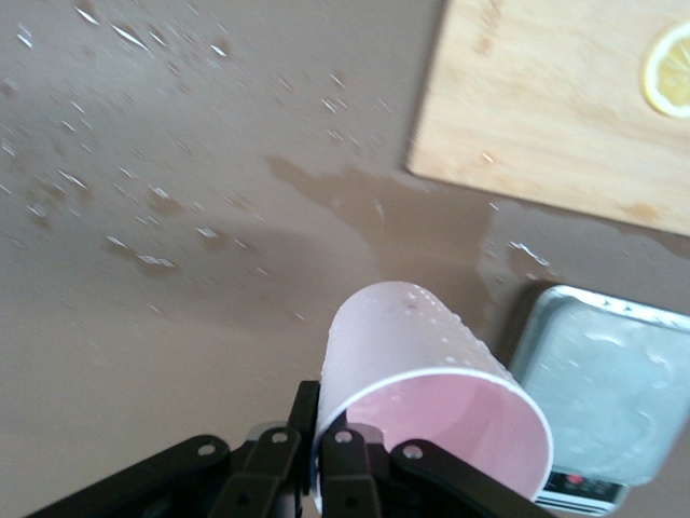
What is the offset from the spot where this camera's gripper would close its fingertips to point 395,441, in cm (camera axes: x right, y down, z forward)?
(3.0, 1.4, 1.4)

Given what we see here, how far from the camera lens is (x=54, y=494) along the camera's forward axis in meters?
0.382

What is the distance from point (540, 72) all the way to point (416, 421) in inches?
9.48

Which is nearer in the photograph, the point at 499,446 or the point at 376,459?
the point at 376,459

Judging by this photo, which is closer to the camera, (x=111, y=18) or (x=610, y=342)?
(x=111, y=18)

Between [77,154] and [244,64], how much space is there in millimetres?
138

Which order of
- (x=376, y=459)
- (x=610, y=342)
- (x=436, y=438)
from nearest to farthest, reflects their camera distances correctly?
(x=376, y=459) → (x=436, y=438) → (x=610, y=342)

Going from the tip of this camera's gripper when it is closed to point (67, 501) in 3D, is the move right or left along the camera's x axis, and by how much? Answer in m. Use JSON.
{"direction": "left", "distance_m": 0.053}

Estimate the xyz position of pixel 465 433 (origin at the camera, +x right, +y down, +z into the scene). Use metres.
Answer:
(0.048, 0.069, 0.170)

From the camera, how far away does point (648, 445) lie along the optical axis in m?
0.336

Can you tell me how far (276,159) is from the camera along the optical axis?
303 millimetres

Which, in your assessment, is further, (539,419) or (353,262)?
(353,262)

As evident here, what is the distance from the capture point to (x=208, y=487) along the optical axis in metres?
0.107

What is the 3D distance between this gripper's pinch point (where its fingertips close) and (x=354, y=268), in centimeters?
17.6

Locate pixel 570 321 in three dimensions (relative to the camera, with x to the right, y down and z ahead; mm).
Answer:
(164, 42, 306)

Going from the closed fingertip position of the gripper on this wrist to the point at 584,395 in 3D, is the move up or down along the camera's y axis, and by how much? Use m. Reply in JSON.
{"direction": "down", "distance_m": 0.040}

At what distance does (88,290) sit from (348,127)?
0.239 m

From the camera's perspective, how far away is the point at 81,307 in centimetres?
33.1

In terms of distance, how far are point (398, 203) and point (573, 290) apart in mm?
149

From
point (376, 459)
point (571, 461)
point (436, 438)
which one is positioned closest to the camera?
point (376, 459)

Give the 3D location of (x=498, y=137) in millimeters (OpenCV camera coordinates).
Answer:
(105, -88, 290)

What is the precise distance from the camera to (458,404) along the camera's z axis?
0.178 m

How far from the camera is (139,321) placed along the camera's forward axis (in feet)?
1.104

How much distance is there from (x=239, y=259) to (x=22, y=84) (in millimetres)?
188

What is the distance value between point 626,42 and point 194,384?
41.0cm

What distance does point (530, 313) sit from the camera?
1.083ft

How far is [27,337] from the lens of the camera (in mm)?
337
